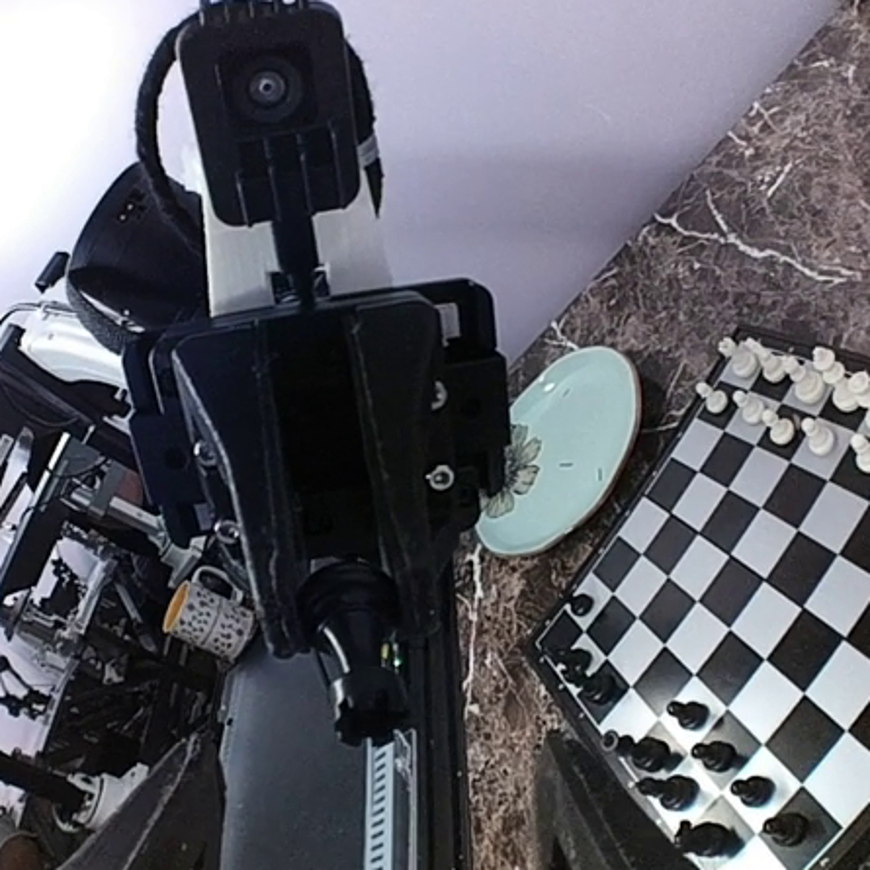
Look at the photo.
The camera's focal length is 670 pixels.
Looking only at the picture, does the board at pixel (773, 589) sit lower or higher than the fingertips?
In the picture, the board at pixel (773, 589) appears higher than the fingertips.
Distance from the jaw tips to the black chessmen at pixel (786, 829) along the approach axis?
Something like 6.4 cm.
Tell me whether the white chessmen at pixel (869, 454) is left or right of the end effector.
Right, judging by the image.
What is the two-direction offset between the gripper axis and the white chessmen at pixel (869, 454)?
You'd move 25.2 cm to the right and 4.2 cm down.
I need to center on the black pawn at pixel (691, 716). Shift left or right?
That's right.
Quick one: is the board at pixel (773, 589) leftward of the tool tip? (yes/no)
No
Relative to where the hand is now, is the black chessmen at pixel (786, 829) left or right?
Going by the photo, right.
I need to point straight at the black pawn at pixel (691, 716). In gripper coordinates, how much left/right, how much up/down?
In the tool frame, pointing the fingers straight at the black pawn at pixel (691, 716) calls for a shift of 16.3 cm to the right and 17.3 cm down.
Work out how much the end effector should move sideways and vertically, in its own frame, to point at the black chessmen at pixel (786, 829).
The sideways and vertical offset from the gripper's axis to the black chessmen at pixel (786, 829) is 18.1 cm to the right and 16.5 cm down.
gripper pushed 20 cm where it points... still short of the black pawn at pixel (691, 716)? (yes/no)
No
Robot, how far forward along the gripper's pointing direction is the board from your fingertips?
Approximately 17.9 cm.
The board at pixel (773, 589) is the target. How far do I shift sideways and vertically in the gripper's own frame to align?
The alignment correction needed for the board at pixel (773, 589) in gripper coordinates is 20.9 cm to the right and 11.7 cm down.
